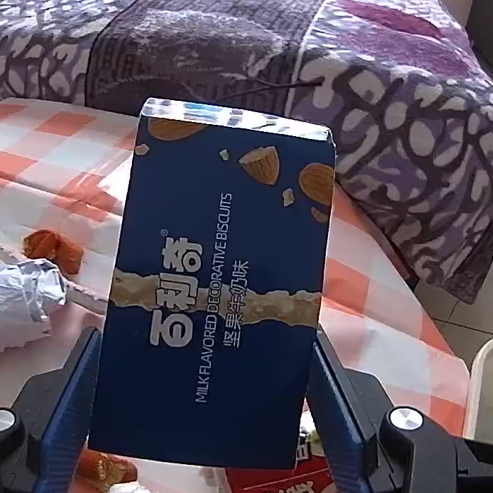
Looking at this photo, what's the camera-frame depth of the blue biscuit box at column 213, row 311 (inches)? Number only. 4.2
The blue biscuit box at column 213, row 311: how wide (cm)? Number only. 5.3
